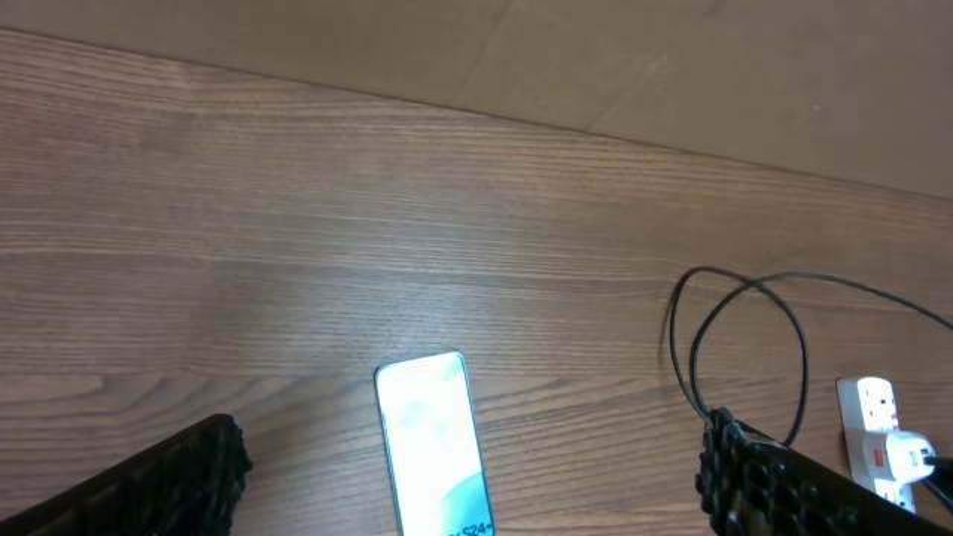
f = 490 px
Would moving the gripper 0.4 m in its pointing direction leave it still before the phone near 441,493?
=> No.
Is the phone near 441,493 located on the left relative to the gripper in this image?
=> Yes.
